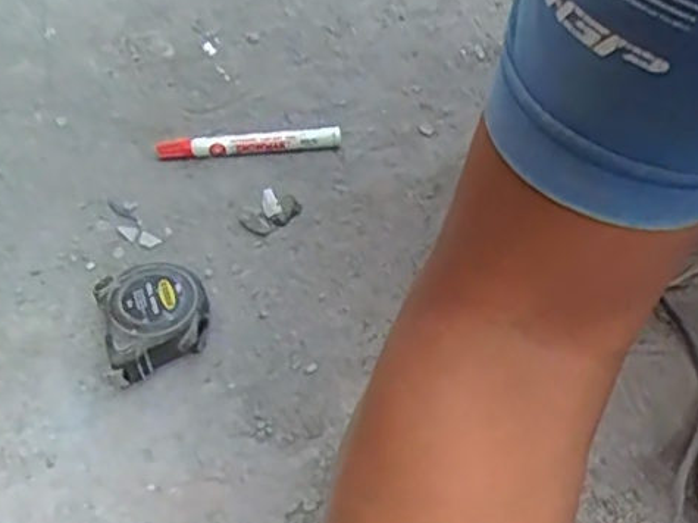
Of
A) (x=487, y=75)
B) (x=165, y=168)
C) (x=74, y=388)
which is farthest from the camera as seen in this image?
(x=487, y=75)

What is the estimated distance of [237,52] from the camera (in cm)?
74.8

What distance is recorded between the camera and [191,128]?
2.257 feet

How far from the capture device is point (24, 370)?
1.864ft

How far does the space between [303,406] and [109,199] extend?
0.775 ft

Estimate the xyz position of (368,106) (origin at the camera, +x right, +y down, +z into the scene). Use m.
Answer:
(0.017, -0.131, 0.723)

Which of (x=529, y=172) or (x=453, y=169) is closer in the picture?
(x=529, y=172)

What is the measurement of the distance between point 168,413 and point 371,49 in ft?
1.255

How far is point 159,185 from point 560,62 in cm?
47.9

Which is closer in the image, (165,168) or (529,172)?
(529,172)

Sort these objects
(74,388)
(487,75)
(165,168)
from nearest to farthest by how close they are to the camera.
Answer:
(74,388), (165,168), (487,75)

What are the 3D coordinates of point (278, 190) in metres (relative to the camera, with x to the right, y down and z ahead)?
(-0.056, -0.055, 0.662)

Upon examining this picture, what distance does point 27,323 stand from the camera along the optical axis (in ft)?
1.939

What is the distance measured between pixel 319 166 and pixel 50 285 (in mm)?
229

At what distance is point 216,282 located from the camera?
618 millimetres

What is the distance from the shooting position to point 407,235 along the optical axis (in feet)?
2.122

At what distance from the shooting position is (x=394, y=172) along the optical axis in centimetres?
68.3

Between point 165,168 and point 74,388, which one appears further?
point 165,168

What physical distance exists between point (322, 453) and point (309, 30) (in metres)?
0.405

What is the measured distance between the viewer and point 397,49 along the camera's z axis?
75.8 cm

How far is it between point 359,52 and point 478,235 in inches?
20.15

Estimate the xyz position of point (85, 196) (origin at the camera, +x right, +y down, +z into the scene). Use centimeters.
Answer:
(-20.7, -5.0, 66.0)

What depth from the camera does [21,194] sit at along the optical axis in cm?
66.2
